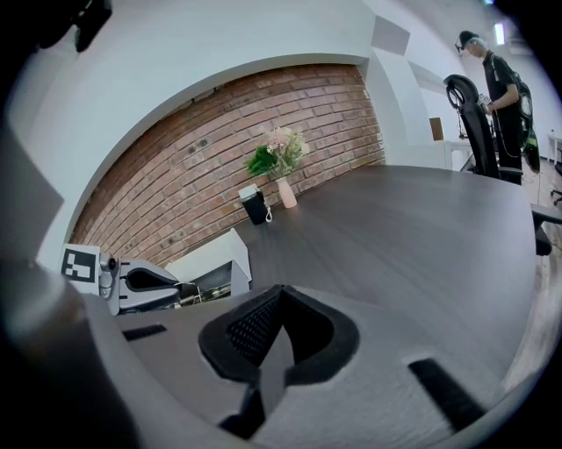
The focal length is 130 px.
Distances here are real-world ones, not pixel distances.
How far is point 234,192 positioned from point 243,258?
0.432m

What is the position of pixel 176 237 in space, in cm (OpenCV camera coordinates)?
(-61.3, 9.5, 63.5)

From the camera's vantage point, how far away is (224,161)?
1.903 ft

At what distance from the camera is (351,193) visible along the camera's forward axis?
442 mm

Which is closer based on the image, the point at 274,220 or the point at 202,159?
the point at 274,220

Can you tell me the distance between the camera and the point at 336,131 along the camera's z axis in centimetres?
63.3

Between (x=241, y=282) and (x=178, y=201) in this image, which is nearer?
(x=241, y=282)

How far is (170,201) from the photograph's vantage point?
574 mm

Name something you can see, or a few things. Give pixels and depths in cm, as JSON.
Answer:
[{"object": "container", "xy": [211, 282], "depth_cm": 24.4}, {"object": "vase", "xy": [285, 191], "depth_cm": 54.1}]

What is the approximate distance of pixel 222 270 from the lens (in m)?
0.243

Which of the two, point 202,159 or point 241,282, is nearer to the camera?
point 241,282

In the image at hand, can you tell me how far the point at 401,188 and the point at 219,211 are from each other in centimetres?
77.4

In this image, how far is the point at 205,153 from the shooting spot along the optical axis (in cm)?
54.7

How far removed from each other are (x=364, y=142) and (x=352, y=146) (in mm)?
108

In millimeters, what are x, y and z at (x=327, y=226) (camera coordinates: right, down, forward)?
(114, 15, 326)

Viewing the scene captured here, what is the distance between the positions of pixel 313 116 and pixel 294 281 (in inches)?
30.21

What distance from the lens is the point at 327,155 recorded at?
26.34 inches

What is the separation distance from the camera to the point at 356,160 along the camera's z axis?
70.8 centimetres
